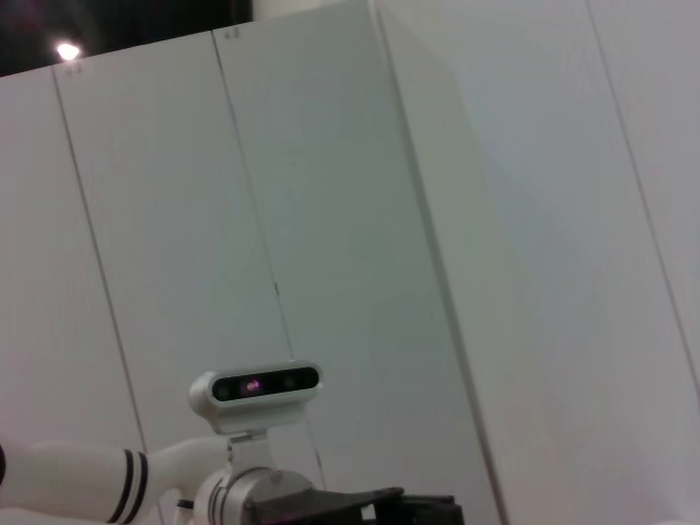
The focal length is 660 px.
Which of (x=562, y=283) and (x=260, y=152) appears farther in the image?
(x=260, y=152)

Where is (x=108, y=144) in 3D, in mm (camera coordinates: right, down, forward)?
(-497, -240, 1336)

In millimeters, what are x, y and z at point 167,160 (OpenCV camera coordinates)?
(-379, -209, 1332)

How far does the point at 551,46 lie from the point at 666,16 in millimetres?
179

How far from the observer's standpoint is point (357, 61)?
52.53 inches

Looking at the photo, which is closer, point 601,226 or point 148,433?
point 601,226

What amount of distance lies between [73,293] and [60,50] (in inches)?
98.25

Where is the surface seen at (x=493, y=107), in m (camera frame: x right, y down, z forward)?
(0.181, -0.208, 0.880)

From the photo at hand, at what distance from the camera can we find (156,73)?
1342mm

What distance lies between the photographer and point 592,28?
0.647m

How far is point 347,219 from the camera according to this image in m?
1.317

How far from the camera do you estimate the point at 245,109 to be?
133.5cm

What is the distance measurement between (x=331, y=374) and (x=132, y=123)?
643 mm

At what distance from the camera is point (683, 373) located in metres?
0.634

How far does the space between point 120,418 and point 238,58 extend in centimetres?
76.0

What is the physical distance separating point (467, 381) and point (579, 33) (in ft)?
2.374

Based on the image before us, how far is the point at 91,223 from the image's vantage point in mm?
1335

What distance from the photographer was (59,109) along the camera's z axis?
52.93 inches

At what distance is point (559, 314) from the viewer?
2.739 ft

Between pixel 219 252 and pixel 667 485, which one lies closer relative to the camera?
pixel 667 485

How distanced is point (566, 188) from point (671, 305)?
0.186 metres
